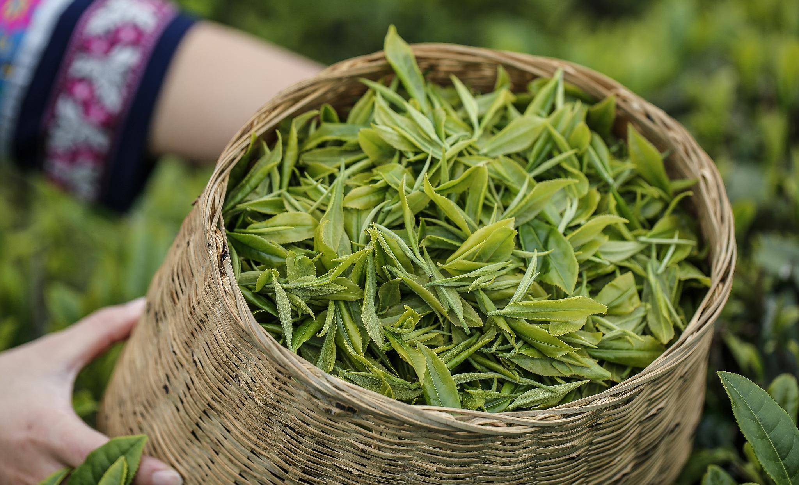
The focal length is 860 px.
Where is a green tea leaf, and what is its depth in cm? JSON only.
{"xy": [554, 309], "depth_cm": 37.5}
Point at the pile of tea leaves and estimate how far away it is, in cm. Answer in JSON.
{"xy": [463, 243], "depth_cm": 38.7}
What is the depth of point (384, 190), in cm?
40.8
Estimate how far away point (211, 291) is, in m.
0.359
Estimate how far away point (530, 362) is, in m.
0.376
